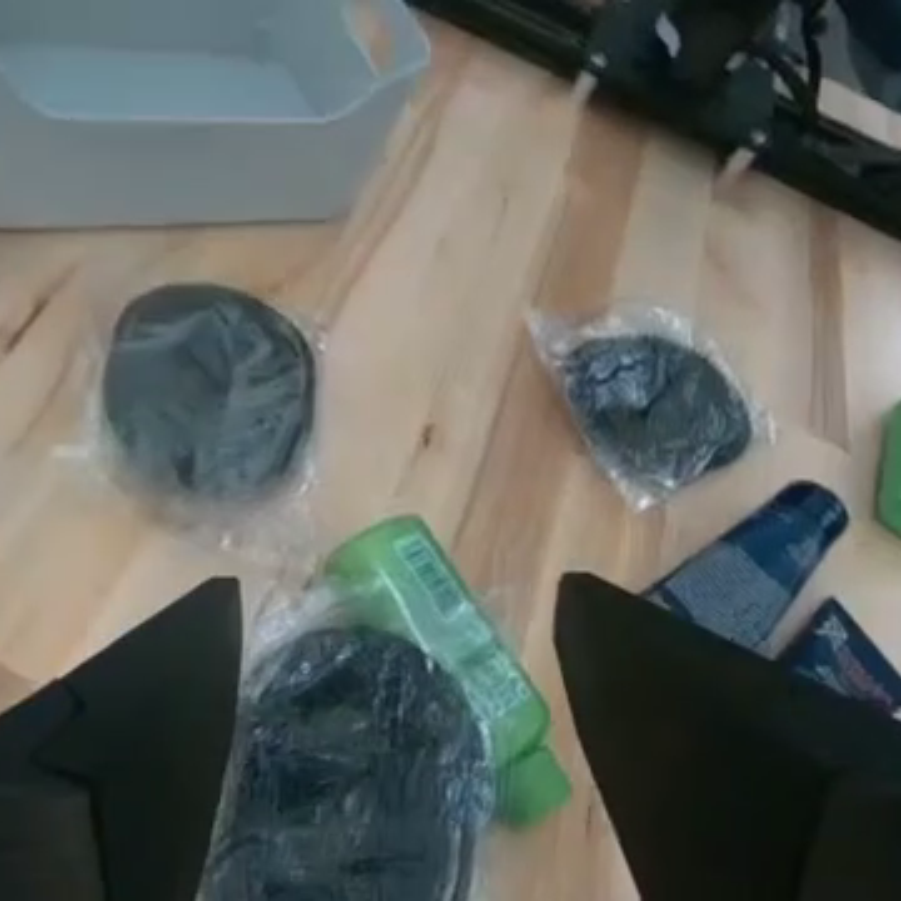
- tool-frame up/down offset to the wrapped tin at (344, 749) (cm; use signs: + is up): -9.2
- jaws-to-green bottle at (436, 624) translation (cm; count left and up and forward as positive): (-2.0, -7.4, 11.4)
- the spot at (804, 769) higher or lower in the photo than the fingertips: lower
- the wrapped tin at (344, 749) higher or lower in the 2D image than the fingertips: lower
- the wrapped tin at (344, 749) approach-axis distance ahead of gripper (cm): 8.1
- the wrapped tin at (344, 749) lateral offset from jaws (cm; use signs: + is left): 0.8
